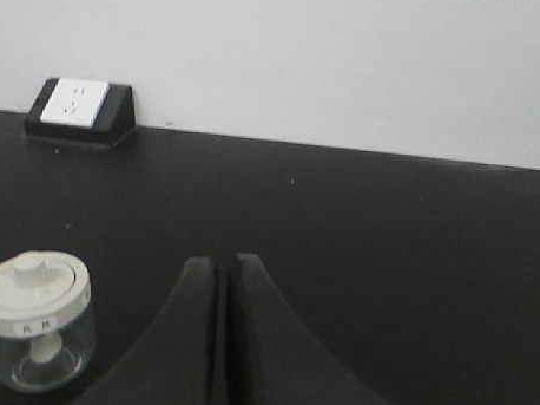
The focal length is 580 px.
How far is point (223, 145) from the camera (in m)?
0.856
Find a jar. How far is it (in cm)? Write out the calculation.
Position in the image: (34, 296)
Opposite edges: (25, 253), (51, 389)
Apparent span = sqrt((51 - 25)^2 + (389 - 253)^2) = 138 px
Real span: about 10.3 cm
Depth = focal length * real span / apparent span = 580 * 10.3 / 138 = 43.3 cm
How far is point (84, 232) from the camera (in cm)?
64.6
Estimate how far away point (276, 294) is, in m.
0.104
